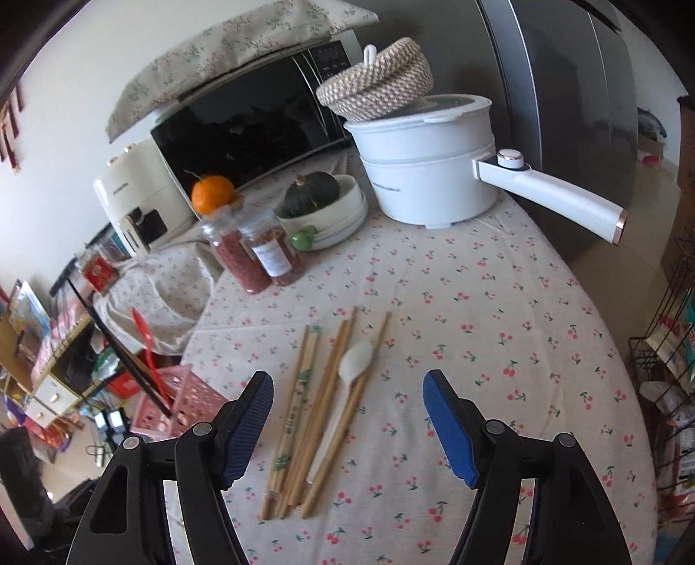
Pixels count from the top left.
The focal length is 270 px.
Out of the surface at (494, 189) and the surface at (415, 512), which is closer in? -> surface at (415, 512)
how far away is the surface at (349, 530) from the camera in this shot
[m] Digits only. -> 0.163
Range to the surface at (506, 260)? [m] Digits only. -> 0.299
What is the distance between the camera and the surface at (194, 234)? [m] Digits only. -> 0.553
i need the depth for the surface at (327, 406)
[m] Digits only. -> 0.252
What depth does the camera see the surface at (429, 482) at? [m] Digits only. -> 0.174
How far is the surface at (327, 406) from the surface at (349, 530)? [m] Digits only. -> 0.124
